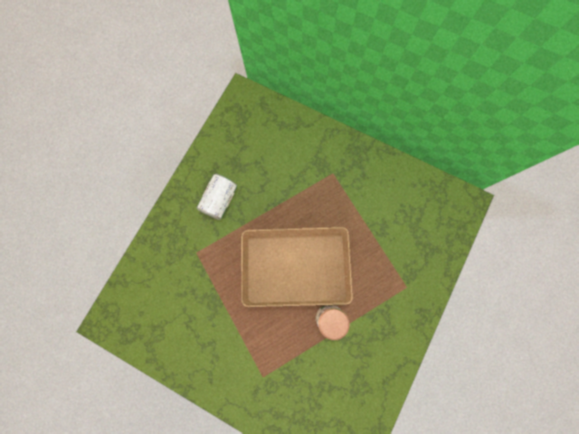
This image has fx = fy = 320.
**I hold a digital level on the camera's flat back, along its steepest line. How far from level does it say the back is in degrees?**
11

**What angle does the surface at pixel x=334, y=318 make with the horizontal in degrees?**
0

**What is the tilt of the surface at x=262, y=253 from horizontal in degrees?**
0

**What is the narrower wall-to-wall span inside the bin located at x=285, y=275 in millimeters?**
186

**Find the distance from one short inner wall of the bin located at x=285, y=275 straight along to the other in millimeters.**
268

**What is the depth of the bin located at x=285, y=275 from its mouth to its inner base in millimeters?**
97

